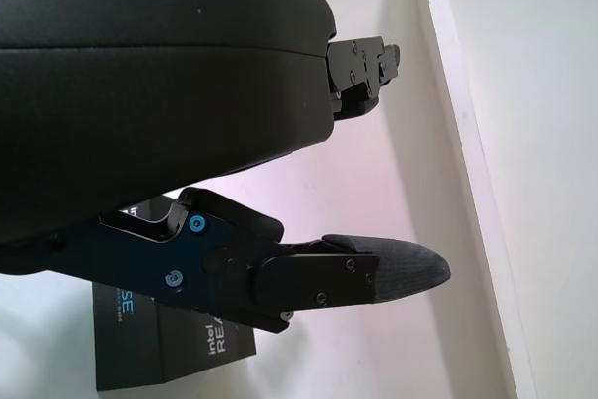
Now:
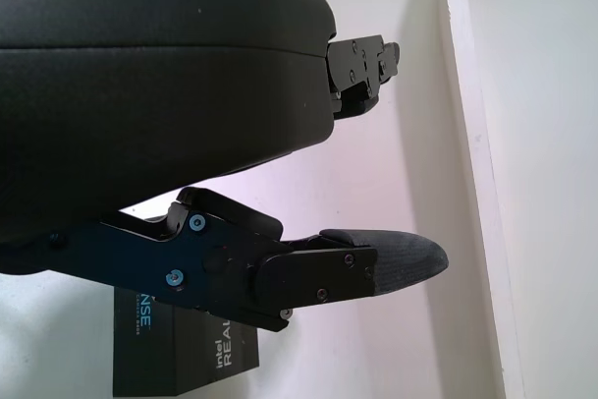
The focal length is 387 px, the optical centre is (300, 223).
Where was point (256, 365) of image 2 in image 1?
[253, 353]
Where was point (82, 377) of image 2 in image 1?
[61, 371]
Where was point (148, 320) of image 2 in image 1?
[130, 305]
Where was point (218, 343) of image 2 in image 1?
[209, 328]
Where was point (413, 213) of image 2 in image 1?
[405, 197]
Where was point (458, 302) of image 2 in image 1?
[456, 284]
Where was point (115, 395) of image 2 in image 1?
[99, 389]
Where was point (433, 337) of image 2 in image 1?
[434, 322]
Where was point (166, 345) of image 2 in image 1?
[152, 330]
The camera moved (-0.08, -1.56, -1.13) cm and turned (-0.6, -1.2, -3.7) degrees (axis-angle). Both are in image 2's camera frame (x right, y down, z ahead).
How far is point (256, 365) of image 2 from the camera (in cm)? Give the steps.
In image 1: (253, 353)
Lens distortion: small
Corrected for the turn = (253, 353) rotated by (0.6, 1.2, 3.7) degrees = (253, 345)
Shift in y = 345 - 365 = -20 px
Pixels from centre = 345 - 223 = 122 px
Depth = (focal length * move down - pixels from centre * move ahead) / shift = (387 * (-1.56) - 122 * (-1.13)) / (-20) = (-603.72 - (-137.86)) / (-20) = -465.86 / (-20) = 23.3 cm
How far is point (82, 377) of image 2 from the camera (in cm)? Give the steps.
In image 1: (61, 371)
Lens distortion: small
Corrected for the turn = (61, 371) rotated by (0.6, 1.2, 3.7) degrees = (64, 349)
Shift in y = 349 - 377 = -28 px
Pixels from centre = 349 - 223 = 126 px
Depth = (focal length * move down - pixels from centre * move ahead) / shift = (387 * (-1.56) - 126 * (-1.13)) / (-28) = (-603.72 - (-142.38)) / (-28) = -461.34 / (-28) = 16.5 cm
